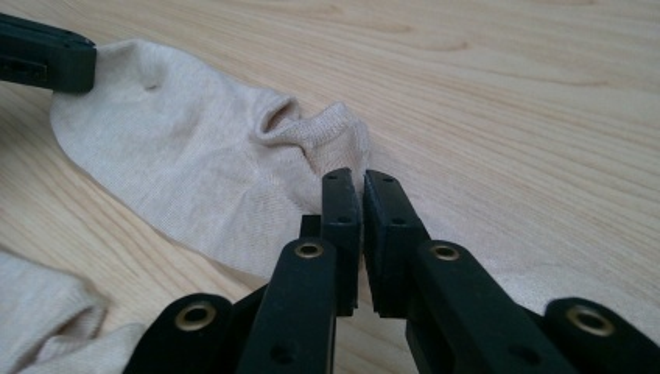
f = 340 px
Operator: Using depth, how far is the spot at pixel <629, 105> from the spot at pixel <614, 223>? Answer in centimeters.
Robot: 6.2 cm
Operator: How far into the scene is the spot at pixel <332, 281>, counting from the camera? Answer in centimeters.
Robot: 6.2 cm
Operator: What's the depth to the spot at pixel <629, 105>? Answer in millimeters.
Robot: 145 mm
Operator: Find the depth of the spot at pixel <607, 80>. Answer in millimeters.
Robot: 153 mm
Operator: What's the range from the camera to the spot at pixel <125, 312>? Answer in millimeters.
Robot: 123 mm
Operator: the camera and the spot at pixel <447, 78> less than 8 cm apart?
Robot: no
